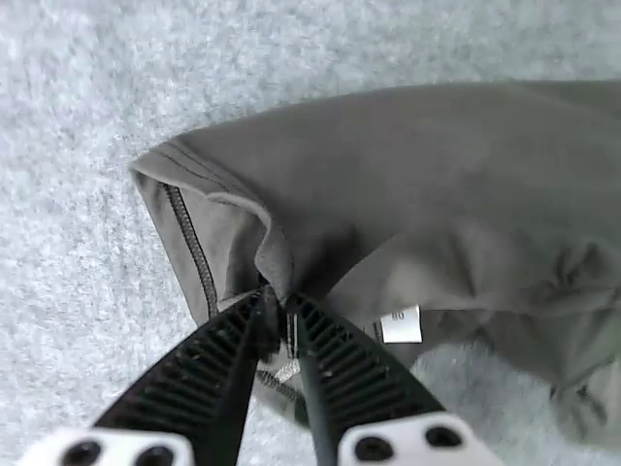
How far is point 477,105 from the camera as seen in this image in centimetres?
19.2

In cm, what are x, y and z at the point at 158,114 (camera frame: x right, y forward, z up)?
(-6.7, 20.9, 5.4)

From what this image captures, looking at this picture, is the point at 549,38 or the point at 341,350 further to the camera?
the point at 549,38

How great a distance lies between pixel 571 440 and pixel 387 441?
26.8cm

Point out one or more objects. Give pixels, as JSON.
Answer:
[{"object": "small white tag", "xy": [400, 325]}]

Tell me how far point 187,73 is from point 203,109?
1.7 centimetres

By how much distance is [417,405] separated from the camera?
0.277ft

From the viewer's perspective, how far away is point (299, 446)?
10.71 inches

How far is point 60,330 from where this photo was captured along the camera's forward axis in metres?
0.247

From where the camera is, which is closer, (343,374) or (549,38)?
(343,374)

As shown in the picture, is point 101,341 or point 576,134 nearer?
point 576,134

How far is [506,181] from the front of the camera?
0.193 meters

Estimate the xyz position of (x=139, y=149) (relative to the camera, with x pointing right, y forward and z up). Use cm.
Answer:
(-7.8, 21.4, 3.8)

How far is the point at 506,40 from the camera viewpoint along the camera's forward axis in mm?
199

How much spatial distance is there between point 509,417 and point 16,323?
29.1 centimetres

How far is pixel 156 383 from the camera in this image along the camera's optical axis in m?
0.091

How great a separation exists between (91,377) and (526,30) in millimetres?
289

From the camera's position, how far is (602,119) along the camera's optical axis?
19.2 cm
